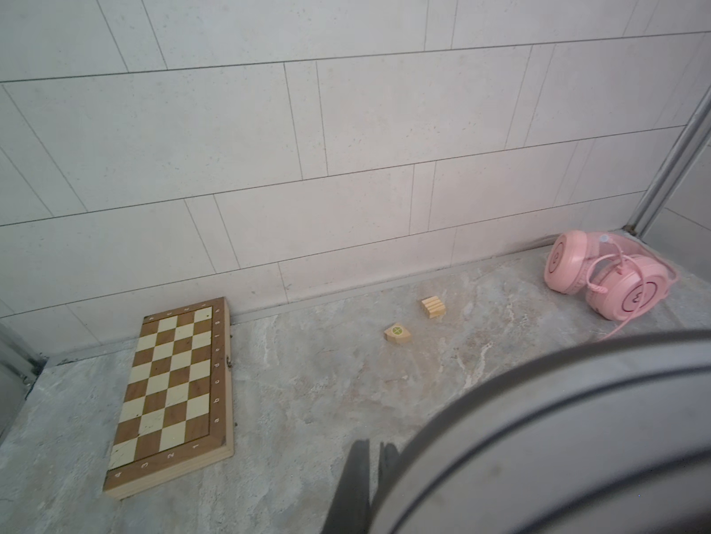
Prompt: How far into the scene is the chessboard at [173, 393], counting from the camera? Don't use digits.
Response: fifteen inches

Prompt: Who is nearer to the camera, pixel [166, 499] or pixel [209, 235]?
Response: pixel [166, 499]

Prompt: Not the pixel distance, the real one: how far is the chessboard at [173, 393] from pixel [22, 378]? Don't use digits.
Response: eleven inches

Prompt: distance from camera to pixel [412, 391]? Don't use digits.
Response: sixteen inches

